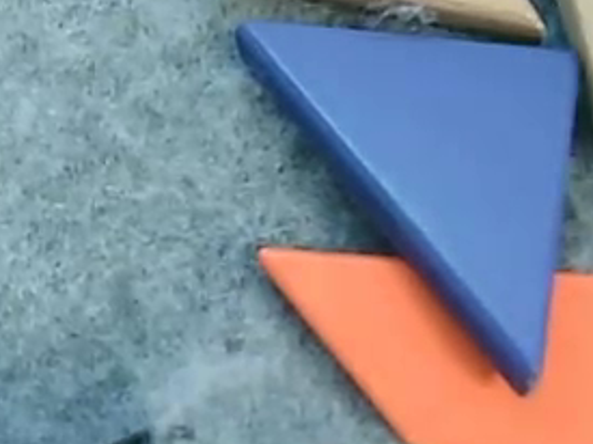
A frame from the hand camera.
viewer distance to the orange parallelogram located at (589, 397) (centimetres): 12
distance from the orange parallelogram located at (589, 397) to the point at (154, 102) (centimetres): 7
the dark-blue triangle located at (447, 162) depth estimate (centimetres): 13
